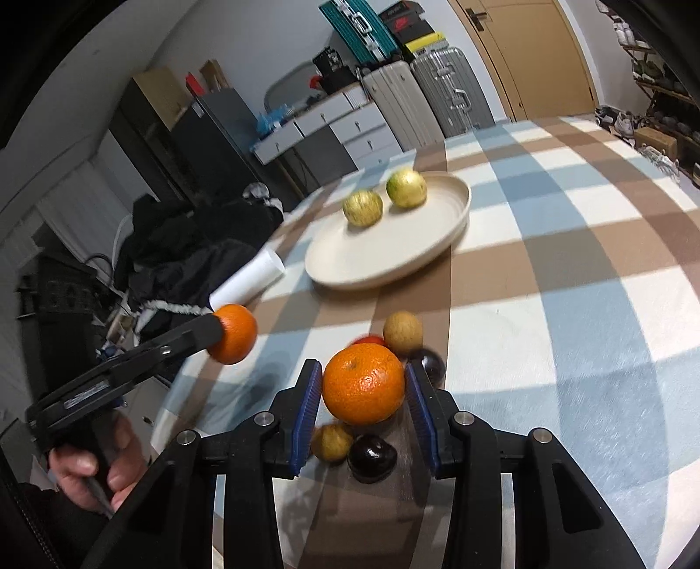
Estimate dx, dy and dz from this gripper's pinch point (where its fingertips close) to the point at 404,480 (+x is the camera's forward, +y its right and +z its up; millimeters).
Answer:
(-5, 22, -61)

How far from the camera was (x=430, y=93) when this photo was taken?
1.28m

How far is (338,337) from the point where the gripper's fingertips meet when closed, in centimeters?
10.9

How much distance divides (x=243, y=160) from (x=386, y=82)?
49.90 inches

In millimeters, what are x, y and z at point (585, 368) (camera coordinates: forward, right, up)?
(109, 125, -37)

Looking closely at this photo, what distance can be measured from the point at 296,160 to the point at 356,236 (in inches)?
88.85

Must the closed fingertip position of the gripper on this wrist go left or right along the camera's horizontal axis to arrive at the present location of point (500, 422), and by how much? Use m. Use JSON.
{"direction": "right", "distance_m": 0.073}

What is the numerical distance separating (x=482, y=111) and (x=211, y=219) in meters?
1.67

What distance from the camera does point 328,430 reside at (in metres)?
0.15

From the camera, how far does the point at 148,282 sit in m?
0.64

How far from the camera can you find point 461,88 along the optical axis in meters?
1.19

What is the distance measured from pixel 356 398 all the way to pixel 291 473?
2.18 inches

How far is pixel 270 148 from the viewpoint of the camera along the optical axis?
5.854ft

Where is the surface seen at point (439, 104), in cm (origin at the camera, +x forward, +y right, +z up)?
(132.1, 49.5, 126.6)

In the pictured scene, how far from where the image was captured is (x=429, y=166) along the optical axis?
1.372ft

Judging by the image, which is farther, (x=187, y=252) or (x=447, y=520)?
(x=187, y=252)

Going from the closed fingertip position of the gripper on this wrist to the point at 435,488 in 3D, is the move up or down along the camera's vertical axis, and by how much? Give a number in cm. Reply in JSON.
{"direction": "down", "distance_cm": 6.1}

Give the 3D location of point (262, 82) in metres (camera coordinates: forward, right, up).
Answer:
(1.689, -0.901, 1.988)

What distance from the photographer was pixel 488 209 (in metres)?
0.25

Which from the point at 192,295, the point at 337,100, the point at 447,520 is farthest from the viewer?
the point at 337,100

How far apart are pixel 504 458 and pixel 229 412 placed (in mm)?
261

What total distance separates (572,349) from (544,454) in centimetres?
9.8

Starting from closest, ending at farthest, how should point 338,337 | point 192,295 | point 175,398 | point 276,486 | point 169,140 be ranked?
1. point 276,486
2. point 338,337
3. point 175,398
4. point 192,295
5. point 169,140

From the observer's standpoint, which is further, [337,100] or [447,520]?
[337,100]

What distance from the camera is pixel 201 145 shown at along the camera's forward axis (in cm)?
173.5

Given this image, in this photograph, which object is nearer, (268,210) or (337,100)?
(268,210)

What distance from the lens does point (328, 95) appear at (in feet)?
4.99
